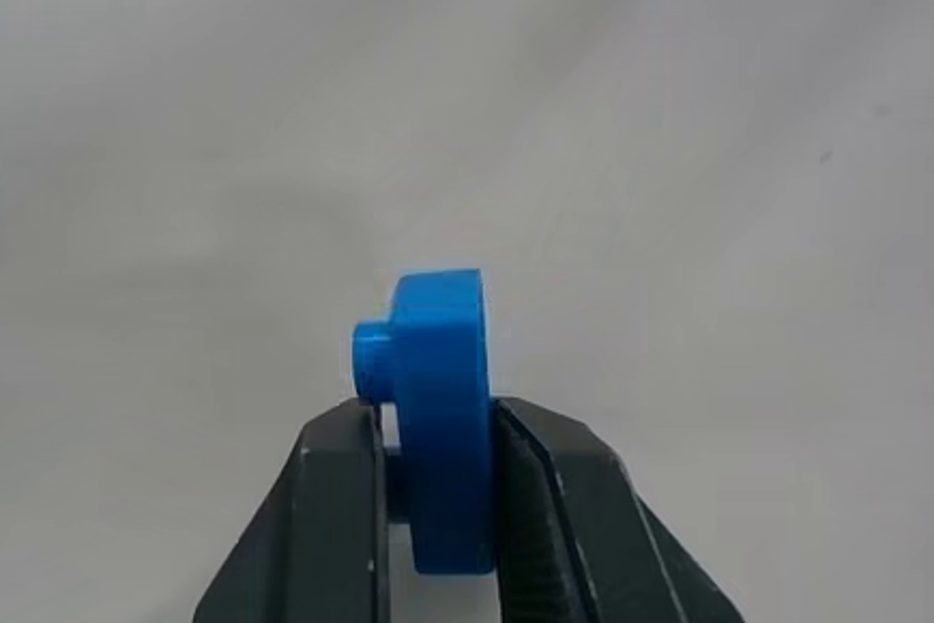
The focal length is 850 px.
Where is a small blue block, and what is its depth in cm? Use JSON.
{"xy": [434, 404], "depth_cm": 8.7}
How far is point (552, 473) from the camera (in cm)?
7.6
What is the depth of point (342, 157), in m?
0.13
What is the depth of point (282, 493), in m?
0.07
